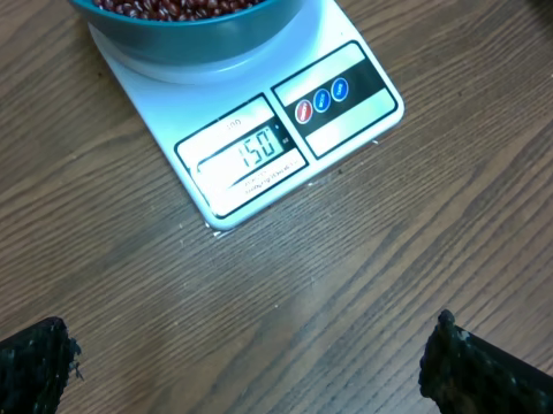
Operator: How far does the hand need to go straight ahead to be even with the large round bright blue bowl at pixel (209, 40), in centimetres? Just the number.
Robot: 12.2
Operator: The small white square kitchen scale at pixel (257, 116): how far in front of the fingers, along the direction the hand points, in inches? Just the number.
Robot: 6.7
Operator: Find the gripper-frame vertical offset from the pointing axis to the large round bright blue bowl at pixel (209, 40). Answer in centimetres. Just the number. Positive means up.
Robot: 6.6
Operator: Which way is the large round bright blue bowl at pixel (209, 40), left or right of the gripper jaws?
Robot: left
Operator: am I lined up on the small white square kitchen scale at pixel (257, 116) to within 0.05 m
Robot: yes
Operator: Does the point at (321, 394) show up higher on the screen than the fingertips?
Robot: no
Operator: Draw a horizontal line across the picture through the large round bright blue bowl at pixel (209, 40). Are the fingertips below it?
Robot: yes
